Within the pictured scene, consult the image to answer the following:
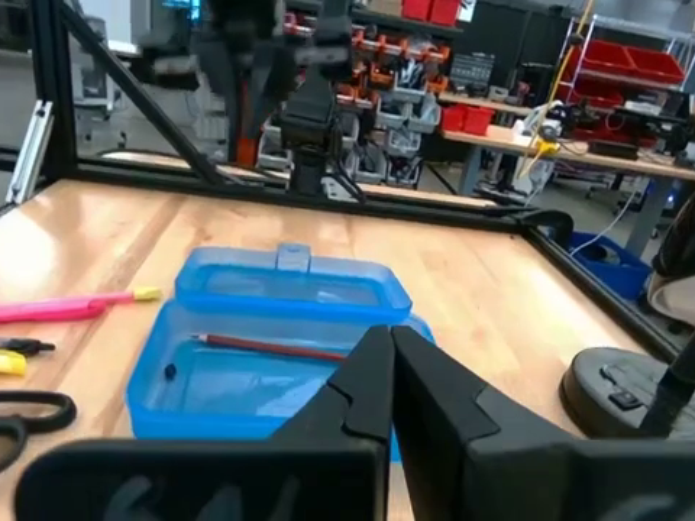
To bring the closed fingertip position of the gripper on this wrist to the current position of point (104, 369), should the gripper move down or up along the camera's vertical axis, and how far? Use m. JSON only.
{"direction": "down", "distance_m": 0.060}

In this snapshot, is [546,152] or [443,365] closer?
[443,365]

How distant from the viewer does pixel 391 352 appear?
0.088 meters

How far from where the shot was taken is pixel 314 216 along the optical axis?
68.6 centimetres

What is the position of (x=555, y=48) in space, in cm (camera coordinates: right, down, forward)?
(159.8, -163.4, 360.8)

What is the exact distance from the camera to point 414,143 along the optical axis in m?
2.119

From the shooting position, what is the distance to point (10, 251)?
0.461 meters

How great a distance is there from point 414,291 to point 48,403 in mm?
355

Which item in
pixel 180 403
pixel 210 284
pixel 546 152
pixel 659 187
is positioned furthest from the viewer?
pixel 659 187

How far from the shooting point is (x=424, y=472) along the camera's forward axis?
0.248 ft

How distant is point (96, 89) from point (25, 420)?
363.8cm

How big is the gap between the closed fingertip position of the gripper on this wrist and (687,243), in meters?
0.194

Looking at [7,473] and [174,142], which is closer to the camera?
[7,473]

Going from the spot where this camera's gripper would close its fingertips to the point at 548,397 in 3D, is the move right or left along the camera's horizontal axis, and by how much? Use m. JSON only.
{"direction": "right", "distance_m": 0.157}

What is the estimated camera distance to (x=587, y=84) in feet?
11.140

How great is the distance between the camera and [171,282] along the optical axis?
0.455 meters

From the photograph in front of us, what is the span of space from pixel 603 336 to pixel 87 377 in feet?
1.600

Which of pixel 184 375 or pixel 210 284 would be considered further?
pixel 210 284

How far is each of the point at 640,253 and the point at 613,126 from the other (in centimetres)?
92.0

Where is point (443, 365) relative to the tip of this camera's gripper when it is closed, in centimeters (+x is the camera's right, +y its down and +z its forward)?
(0.7, -0.1, -2.8)

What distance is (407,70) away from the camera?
6.644ft

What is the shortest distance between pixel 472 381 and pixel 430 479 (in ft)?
0.054

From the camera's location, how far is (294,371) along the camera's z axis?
0.364 m

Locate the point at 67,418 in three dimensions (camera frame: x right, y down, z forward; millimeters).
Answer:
(-173, 98, 283)

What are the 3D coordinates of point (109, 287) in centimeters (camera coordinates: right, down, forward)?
(-22.2, 2.5, 43.2)

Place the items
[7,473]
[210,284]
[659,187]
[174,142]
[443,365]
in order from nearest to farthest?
[443,365] → [7,473] → [210,284] → [174,142] → [659,187]

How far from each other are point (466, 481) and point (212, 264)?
0.440m
